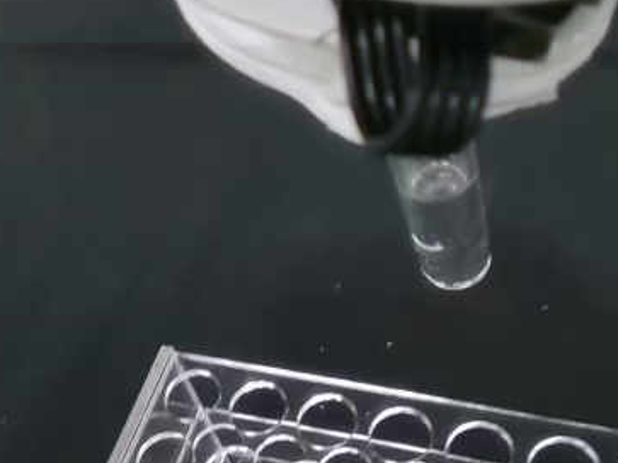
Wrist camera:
i need the depth for pixel (215, 240)
Report lengths in centimetres.
Answer: 48.7
What depth does the camera see pixel (237, 165) at? Report lengths in centimetres.
Answer: 51.7
what is distance of pixel (79, 181) to the camera
Report lengths in centimetres.
Answer: 53.1
Pixel (79, 181) to pixel (513, 390), how far? Report lengths in centimetres.
Answer: 24.8
